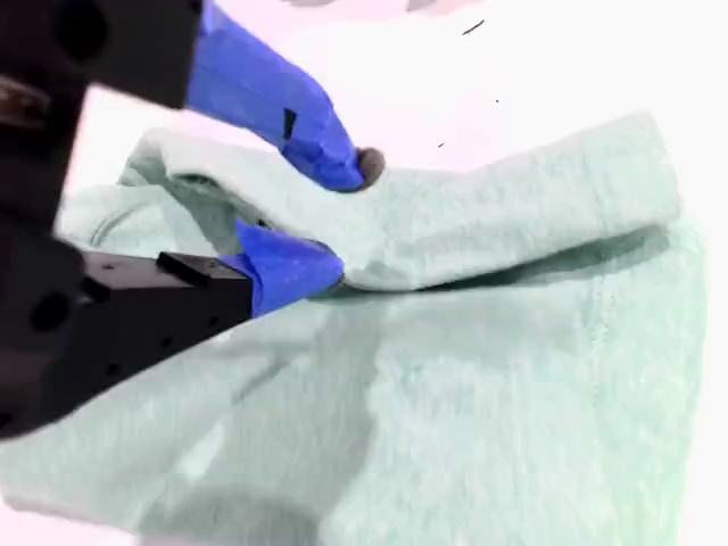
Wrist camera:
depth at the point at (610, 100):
194 millimeters.
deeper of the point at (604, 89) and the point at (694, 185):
The point at (604, 89).
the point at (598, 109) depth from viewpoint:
193 millimeters.
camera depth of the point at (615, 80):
197 millimeters.
